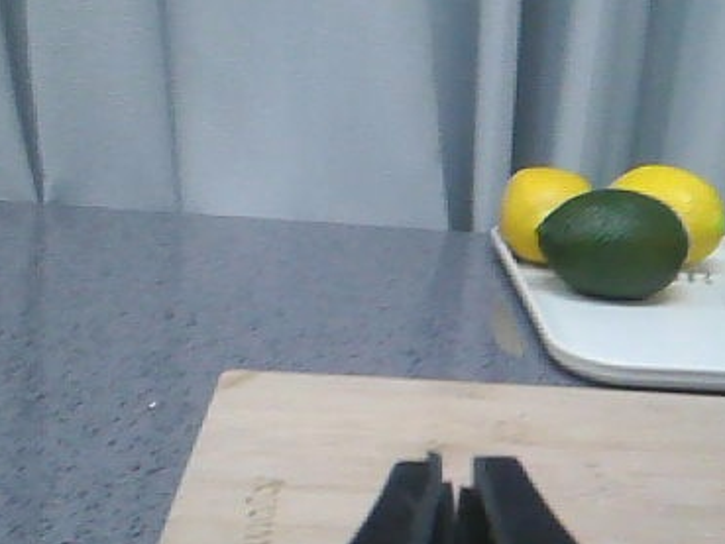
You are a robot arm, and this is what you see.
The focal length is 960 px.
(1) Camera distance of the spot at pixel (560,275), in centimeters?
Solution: Around 55.7 cm.
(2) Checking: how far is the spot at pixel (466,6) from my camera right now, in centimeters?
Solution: Depth: 67.3 cm.
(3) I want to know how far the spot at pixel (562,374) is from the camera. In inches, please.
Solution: Its depth is about 17.7 in.
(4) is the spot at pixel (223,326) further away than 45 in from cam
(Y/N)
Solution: N
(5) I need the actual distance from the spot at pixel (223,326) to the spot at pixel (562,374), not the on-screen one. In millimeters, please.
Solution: Best guess: 170 mm.
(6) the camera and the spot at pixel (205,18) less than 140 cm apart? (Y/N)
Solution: Y
